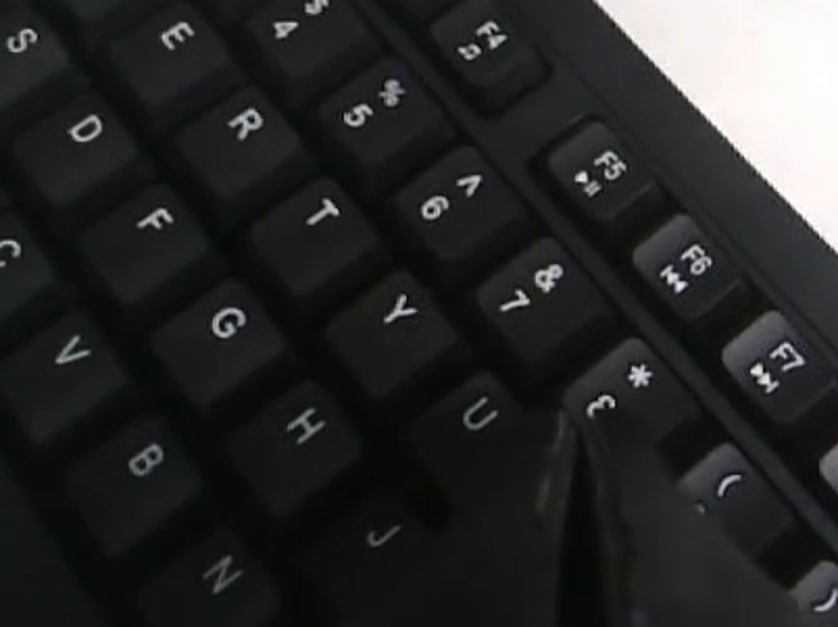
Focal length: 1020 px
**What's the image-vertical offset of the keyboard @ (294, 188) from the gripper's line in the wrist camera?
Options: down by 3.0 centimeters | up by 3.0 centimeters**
up by 3.0 centimeters

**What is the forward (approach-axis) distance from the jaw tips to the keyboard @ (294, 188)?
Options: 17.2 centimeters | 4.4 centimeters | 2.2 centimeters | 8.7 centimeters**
4.4 centimeters

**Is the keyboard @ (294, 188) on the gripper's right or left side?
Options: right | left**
left

